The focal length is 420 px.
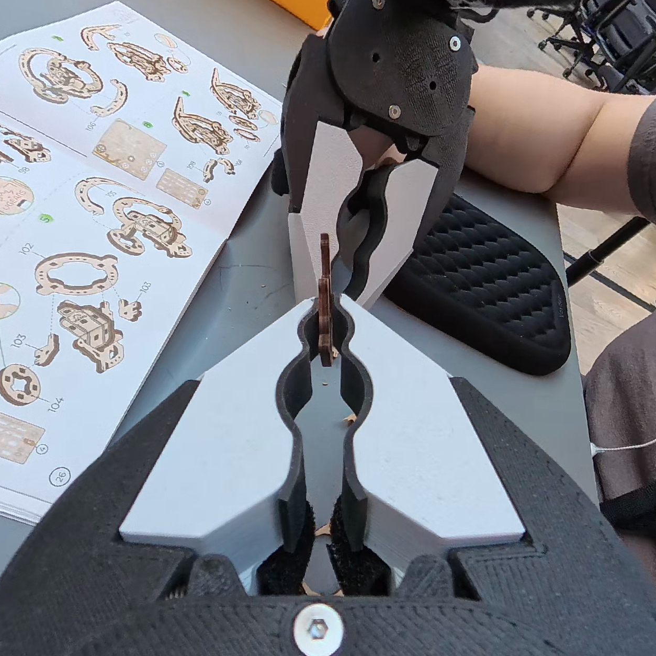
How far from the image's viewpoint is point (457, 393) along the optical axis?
91mm

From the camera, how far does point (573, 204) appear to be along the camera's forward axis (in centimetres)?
41.6

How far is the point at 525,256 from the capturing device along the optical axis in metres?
0.334

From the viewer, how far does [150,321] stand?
17.8cm

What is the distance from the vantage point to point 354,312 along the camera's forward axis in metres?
0.120

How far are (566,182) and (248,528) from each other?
0.442 metres

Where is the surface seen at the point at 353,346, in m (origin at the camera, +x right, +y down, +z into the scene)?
(0.006, 0.005, 0.106)

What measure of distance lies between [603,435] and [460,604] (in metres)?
0.311

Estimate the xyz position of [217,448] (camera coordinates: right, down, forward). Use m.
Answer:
(-0.021, 0.023, 0.079)

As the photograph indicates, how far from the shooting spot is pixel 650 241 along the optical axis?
2730 millimetres

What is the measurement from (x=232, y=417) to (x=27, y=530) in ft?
0.351

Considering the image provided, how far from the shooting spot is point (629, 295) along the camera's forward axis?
84.59 inches

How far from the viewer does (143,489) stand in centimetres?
7.1

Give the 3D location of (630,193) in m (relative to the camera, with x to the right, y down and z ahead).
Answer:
(0.259, -0.114, 0.364)

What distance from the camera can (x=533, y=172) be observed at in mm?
388
